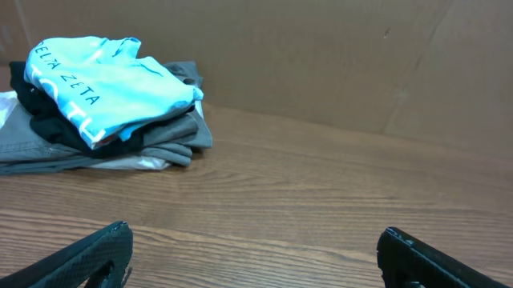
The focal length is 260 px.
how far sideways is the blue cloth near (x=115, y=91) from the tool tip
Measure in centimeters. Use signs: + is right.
-17.9
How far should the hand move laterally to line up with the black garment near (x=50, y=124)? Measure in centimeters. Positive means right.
-25.0
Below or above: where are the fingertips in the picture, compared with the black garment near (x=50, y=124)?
below
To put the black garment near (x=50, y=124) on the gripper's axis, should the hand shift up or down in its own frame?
down
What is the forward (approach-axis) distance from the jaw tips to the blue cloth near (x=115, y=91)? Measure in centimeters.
25.0
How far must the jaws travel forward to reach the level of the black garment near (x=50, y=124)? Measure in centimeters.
21.9
